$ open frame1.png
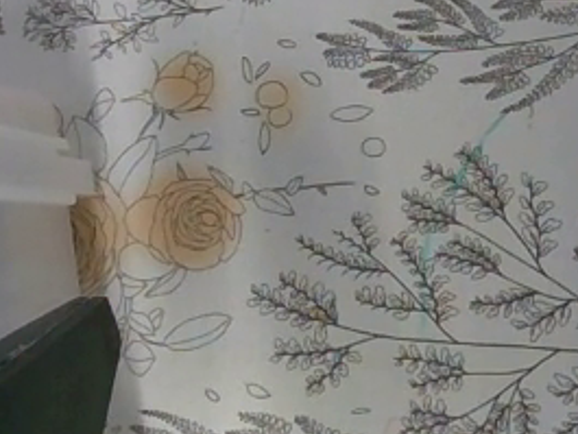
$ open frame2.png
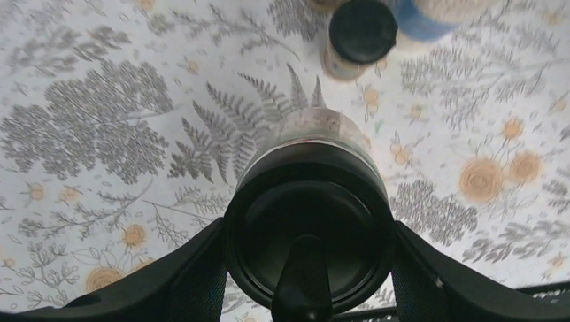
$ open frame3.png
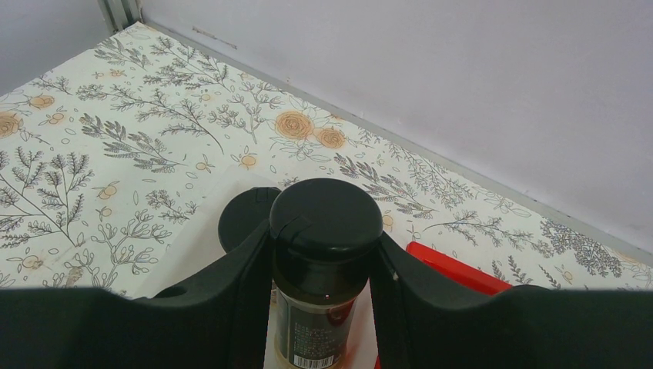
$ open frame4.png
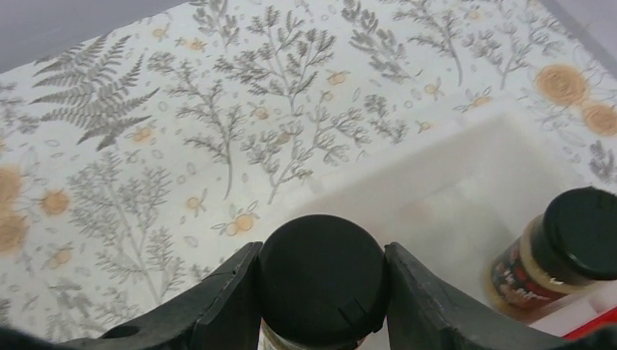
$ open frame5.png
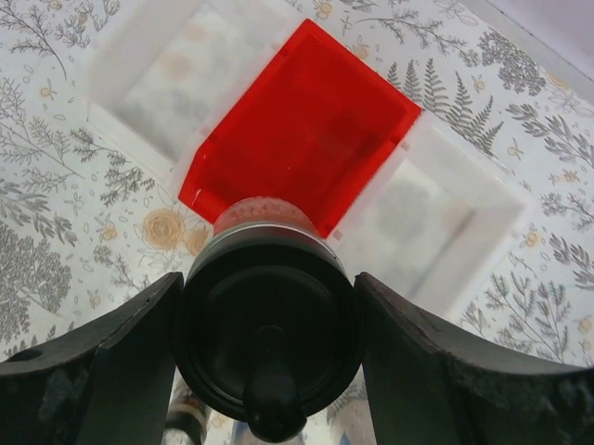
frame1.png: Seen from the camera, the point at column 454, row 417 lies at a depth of 0.254m.
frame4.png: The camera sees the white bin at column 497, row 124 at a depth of 0.240m.
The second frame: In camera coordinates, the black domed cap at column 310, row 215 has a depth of 0.125m.
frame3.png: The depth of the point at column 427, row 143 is 0.365m.
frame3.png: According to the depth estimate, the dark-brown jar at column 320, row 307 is 0.119m from the camera.
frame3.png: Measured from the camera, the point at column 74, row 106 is 0.308m away.
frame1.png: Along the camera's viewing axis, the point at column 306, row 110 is 0.264m out.
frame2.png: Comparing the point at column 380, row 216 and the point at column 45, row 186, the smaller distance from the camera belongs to the point at column 380, row 216.
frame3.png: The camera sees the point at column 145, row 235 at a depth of 0.253m.
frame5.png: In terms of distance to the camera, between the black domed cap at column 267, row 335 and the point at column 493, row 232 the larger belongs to the point at column 493, row 232.
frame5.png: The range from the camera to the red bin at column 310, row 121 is 0.392m.
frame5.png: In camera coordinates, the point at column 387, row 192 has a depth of 0.399m.
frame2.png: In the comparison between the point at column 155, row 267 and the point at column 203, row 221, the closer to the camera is the point at column 155, row 267.
